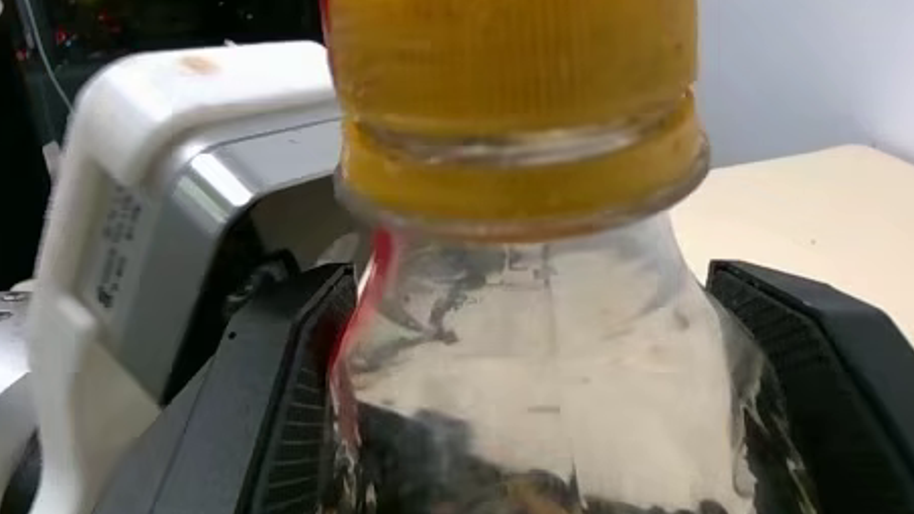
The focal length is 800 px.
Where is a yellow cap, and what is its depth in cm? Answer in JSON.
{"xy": [514, 53], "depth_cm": 6.1}
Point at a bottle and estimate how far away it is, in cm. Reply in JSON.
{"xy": [551, 88], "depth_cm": 6.1}
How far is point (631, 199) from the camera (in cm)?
6.6
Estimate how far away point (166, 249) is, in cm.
9.9
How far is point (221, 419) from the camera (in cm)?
6.8
